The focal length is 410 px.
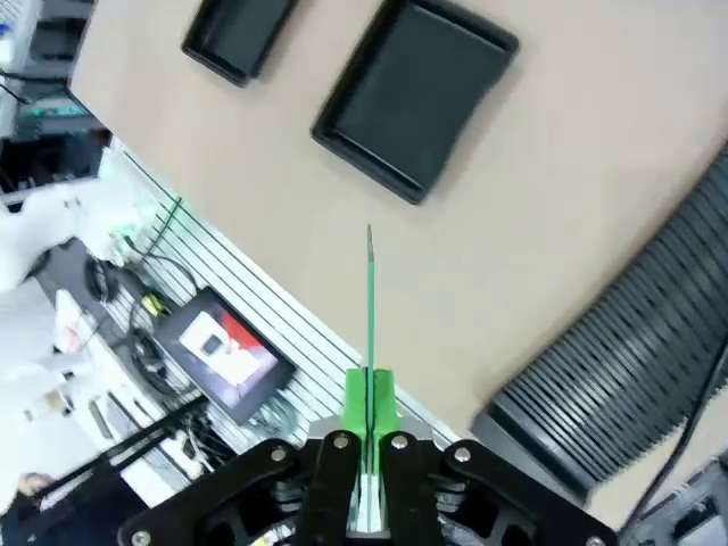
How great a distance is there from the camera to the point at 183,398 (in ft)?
2.899

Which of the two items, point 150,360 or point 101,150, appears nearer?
point 150,360

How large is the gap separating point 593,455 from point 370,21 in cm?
53.6

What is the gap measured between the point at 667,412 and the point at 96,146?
2.571m

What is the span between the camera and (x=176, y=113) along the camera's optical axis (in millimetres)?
503

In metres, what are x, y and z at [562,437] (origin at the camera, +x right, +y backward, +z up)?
(0.218, -0.390, -0.169)

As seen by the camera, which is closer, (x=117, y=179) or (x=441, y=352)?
(x=441, y=352)

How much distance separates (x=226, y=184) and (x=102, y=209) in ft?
1.315

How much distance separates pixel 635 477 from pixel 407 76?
1.740ft

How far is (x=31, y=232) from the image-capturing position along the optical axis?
544mm

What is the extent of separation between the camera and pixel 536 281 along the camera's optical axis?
1.253 feet

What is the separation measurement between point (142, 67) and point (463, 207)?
53.3 cm

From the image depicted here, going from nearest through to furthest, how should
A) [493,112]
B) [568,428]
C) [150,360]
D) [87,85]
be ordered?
[493,112]
[568,428]
[87,85]
[150,360]

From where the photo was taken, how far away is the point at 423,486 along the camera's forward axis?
0.087 metres

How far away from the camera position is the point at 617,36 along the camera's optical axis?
0.919 ft

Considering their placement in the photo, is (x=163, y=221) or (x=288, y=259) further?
(x=163, y=221)

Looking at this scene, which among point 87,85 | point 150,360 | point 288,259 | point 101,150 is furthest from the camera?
point 101,150

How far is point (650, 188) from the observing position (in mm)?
311

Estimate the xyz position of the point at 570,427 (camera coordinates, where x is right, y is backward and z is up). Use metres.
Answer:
(0.224, -0.384, -0.155)

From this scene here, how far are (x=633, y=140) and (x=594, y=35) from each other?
0.107 meters

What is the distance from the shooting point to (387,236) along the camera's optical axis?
43.3 centimetres

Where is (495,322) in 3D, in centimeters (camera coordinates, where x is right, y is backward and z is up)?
(13.7, -41.0, -4.0)

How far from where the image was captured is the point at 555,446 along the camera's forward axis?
0.395 m
